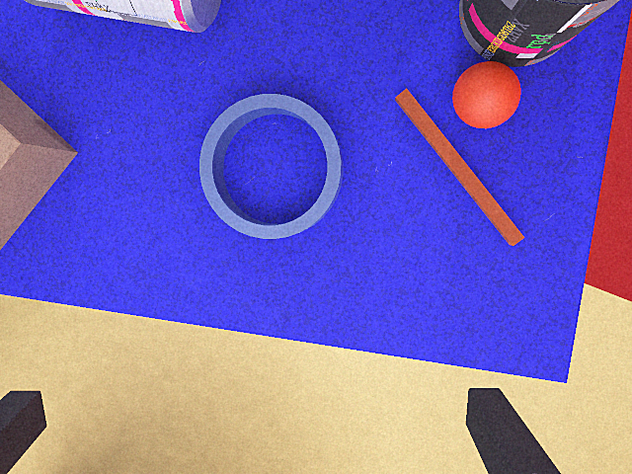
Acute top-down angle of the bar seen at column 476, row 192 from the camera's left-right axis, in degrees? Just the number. 52
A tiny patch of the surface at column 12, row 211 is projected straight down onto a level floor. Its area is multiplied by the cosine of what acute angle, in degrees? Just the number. 90
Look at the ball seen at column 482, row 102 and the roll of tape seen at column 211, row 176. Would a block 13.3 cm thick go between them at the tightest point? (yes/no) No
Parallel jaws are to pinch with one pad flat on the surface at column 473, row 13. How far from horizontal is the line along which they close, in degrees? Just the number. 0
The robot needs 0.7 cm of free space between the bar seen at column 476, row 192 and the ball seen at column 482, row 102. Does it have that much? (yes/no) Yes
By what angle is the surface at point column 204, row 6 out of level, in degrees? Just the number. 90
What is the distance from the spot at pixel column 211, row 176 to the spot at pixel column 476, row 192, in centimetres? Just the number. 17.3
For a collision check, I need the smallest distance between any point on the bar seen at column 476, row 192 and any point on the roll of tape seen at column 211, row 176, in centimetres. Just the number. 4.6
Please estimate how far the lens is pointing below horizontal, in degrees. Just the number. 82
